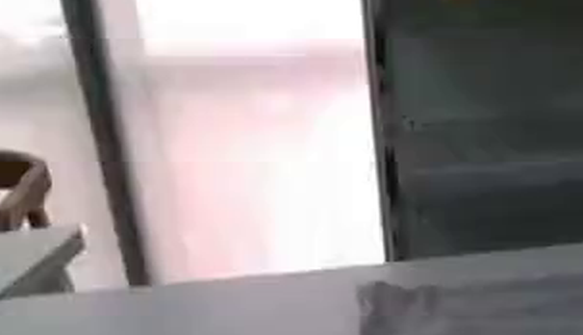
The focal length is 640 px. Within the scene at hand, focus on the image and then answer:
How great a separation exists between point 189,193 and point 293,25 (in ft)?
1.67

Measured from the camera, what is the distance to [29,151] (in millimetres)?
1803

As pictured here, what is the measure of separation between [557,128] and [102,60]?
1104mm

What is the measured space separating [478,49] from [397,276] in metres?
0.97

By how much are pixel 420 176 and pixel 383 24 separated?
1.464 feet

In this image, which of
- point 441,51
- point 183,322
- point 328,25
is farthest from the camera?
point 328,25

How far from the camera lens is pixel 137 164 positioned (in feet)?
5.72

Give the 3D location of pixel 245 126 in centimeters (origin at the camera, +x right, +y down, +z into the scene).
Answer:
(-10.7, -9.9, 166.7)

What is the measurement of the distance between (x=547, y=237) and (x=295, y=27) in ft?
2.55

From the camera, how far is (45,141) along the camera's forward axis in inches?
70.48

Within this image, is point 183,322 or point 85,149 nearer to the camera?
point 183,322

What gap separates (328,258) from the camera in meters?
1.71

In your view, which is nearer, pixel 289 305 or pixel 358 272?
pixel 289 305

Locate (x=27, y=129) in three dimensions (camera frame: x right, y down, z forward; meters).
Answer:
(-0.663, -0.087, 1.788)

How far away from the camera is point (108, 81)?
1.71m

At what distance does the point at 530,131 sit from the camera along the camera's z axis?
1215 mm

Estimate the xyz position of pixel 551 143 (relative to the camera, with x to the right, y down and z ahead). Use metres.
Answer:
(0.475, -0.047, 1.117)

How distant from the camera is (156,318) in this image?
1.583ft

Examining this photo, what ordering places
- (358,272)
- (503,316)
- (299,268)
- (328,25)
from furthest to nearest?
1. (299,268)
2. (328,25)
3. (358,272)
4. (503,316)

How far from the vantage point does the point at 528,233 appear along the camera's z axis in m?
1.40

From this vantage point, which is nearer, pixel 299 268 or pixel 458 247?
pixel 458 247

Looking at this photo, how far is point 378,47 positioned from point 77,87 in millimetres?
805

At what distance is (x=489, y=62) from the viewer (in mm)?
1351
